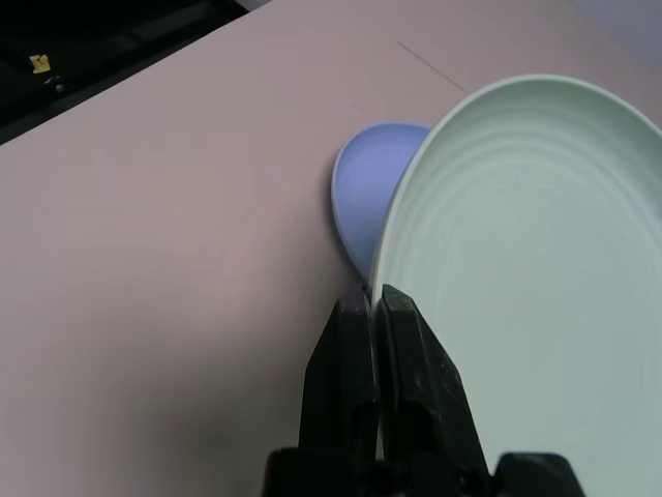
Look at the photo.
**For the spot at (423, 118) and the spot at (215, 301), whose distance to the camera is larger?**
The spot at (423, 118)

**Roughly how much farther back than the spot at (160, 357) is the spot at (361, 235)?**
Roughly 8.6 cm

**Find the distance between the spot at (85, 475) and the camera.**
Roughly 16.4 cm

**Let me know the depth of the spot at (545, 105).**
Roughly 16.3 cm

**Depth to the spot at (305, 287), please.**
Roughly 25.3 cm

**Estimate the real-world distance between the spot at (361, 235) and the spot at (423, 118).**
Roughly 18.5 cm

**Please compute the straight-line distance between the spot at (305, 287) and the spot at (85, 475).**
Roughly 14.1 cm

